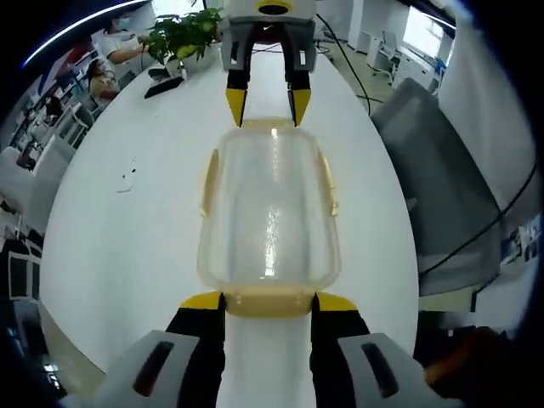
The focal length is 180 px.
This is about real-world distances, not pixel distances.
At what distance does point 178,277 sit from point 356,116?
52.0 cm

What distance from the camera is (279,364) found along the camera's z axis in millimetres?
184

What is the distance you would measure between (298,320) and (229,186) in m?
0.20

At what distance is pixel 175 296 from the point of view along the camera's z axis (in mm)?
227

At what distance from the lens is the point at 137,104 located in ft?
1.60

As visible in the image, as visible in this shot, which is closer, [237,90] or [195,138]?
[237,90]

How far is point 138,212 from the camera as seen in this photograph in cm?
28.6

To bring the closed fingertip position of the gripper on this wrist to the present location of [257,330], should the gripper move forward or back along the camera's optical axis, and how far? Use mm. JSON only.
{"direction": "forward", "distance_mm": 83}

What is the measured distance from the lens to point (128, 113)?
0.47m

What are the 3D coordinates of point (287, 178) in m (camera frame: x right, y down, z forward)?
(0.024, -0.042, 0.227)

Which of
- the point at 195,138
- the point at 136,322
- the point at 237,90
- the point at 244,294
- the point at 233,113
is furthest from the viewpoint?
the point at 195,138

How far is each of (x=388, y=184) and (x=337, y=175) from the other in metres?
0.11

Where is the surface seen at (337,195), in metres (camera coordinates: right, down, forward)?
(0.115, -0.027, 0.284)

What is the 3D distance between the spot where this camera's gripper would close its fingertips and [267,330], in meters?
0.14

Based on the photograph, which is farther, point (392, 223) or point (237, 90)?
point (392, 223)

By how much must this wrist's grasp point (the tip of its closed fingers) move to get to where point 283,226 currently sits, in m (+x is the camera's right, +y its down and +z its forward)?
(0.019, -0.033, 0.080)

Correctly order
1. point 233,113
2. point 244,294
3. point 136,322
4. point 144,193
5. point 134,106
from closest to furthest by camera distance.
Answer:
point 244,294
point 233,113
point 136,322
point 144,193
point 134,106

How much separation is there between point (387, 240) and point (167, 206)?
384 millimetres

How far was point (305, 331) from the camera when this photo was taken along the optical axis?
204 millimetres

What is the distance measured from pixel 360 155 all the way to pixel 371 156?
2.8 cm

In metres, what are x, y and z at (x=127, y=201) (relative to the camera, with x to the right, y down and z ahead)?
(-0.305, -0.021, 0.298)

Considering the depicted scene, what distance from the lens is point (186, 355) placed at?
0.04 m

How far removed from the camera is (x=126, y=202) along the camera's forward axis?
297 millimetres

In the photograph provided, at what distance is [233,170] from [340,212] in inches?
6.91

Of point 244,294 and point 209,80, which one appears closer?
point 244,294

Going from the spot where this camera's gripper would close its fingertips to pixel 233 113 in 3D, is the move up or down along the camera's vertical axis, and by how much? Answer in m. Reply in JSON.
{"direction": "up", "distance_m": 0.157}

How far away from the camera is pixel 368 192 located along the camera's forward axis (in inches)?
11.23
